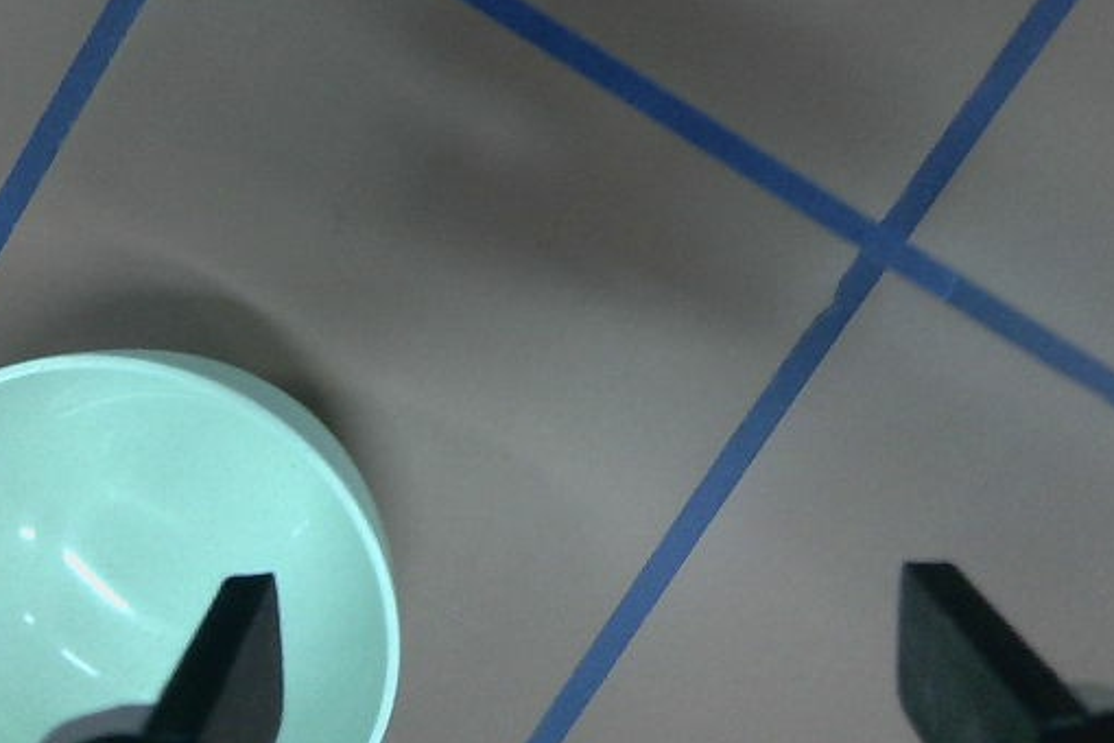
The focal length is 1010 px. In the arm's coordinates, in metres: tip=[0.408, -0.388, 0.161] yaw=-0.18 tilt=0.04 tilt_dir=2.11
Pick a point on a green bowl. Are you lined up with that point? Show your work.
Green bowl: pixel (40, 545)
Spot straight below the gripper: (562, 372)
Gap right in the image ≈ -0.162 m
Gap up in the image ≈ -0.051 m
Image right, in the arm's axes = (cos(yaw), sin(yaw)) = (cos(-0.18), sin(-0.18)) = (0.984, -0.179)
Image up, in the arm's axes = (-sin(yaw), cos(yaw)) = (0.179, 0.984)
Move = gap right * image right + gap up * image up = -0.162 * (0.984, -0.179) + (-0.051) * (0.179, 0.984) = (-0.169, -0.021) m
New position = tip + move = (0.408, -0.388) + (-0.169, -0.021) = (0.239, -0.409) m
Distance to move = sqrt((-0.169)^2 + (-0.021)^2) = 0.170 m
Lined up (within 0.02 m)? 0.170 >= 0.02, so no
